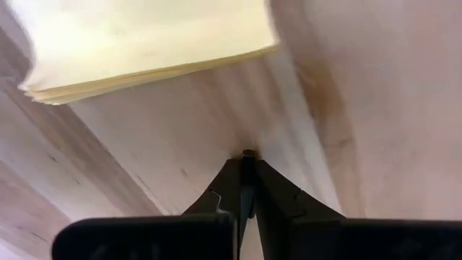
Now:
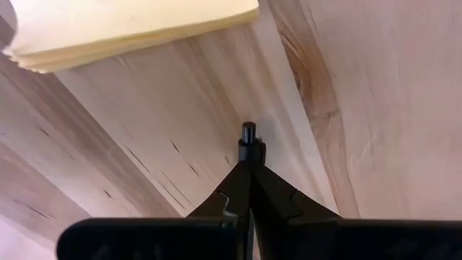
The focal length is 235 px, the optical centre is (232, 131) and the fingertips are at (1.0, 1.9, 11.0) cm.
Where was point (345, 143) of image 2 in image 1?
[358, 170]
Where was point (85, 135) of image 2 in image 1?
[94, 162]
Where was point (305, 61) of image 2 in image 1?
[319, 91]
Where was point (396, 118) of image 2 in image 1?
[411, 143]
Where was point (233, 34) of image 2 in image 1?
[247, 66]
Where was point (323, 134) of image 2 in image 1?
[335, 161]
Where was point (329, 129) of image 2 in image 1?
[342, 156]
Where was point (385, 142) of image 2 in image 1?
[400, 167]
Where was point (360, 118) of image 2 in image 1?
[374, 145]
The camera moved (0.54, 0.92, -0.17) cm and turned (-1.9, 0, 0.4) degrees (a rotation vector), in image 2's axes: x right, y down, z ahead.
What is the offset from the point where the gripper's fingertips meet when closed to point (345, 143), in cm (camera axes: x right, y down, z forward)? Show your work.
Match in image 1: (358, 170)
Lens distortion: small
With the camera's turn undone = (358, 170) rotated by (1.9, 0, -0.4) degrees = (358, 161)
Shift in y = 161 - 143 = 18 px
Pixels from centre = 161 - 131 = 30 px
Depth = (focal length * move down - pixels from centre * move ahead) / shift = (235 * 0.92 - 30 * (-0.17)) / 18 = (216.2 - (-5.1)) / 18 = 221.3 / 18 = 12.3 cm
Right of the camera = (x - centre x) * depth / focal length = (345 - 232) * 12.3 / 235 = 5.9 cm
Down from the camera = (y - centre y) * depth / focal length = (143 - 131) * 12.3 / 235 = 0.6 cm
Offset = (right, down, depth) - fingertips = (5.9, 0.6, 12.3) - (1.0, 1.9, 11.0) = (4.9, -1.3, 1.3) cm
Would closing now pinch that exact spot? no
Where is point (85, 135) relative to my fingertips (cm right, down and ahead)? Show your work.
Match in image 1: (94, 162)
Lens distortion: small
With the camera's turn undone = (94, 162) rotated by (1.9, 0, -0.4) degrees = (95, 155)
Shift in y = 155 - 135 = 20 px
Pixels from centre = 155 - 131 = 24 px
Depth = (focal length * move down - pixels from centre * move ahead) / shift = (235 * 0.92 - 24 * (-0.17)) / 20 = (216.2 - (-4.08)) / 20 = 220.28 / 20 = 11.0 cm
Right of the camera = (x - centre x) * depth / focal length = (85 - 232) * 11.0 / 235 = -6.9 cm
Down from the camera = (y - centre y) * depth / focal length = (135 - 131) * 11.0 / 235 = 0.2 cm
Offset = (right, down, depth) - fingertips = (-6.9, 0.2, 11.0) - (1.0, 1.9, 11.0) = (-7.9, -1.7, 0.0) cm
Would closing now pinch that exact spot? no
